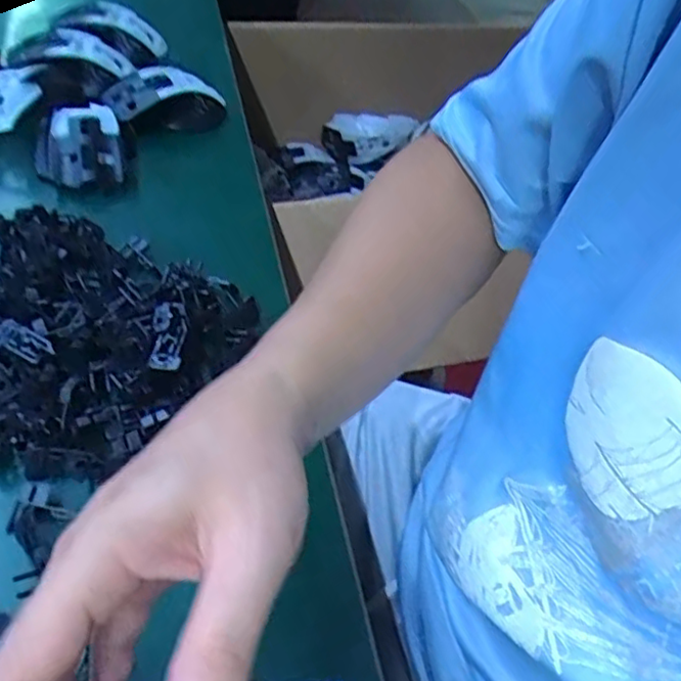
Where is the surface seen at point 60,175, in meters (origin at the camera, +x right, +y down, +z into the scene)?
(-0.230, -0.136, 0.554)

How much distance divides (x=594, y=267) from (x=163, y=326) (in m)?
0.268

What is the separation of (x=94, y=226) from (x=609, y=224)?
0.394 metres

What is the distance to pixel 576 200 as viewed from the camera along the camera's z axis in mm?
314

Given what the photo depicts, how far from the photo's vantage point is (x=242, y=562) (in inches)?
8.41

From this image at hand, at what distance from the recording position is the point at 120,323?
0.444m

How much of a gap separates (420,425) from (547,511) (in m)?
0.191

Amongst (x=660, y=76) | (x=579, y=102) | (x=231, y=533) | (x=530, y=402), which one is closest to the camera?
(x=231, y=533)

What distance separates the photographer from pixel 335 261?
0.354 metres

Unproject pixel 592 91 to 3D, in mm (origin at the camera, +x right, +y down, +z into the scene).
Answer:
(107, -106, 287)

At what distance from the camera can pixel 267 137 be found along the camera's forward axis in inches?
35.69

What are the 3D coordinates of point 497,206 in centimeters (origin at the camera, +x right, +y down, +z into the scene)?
(8.4, -7.2, 36.1)

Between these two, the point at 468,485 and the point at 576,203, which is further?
the point at 468,485

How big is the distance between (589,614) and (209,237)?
493mm

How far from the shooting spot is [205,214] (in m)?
0.664

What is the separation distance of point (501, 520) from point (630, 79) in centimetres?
22.4

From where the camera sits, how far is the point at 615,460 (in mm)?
285

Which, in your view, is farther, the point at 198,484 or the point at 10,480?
the point at 10,480

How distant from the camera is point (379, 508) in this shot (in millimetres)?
495

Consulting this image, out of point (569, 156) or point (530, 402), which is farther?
point (530, 402)

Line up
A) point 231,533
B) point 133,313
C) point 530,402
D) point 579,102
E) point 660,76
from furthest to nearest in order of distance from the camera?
point 133,313
point 530,402
point 579,102
point 660,76
point 231,533

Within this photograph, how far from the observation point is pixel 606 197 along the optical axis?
0.977 feet

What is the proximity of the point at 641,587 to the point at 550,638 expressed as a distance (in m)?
0.055
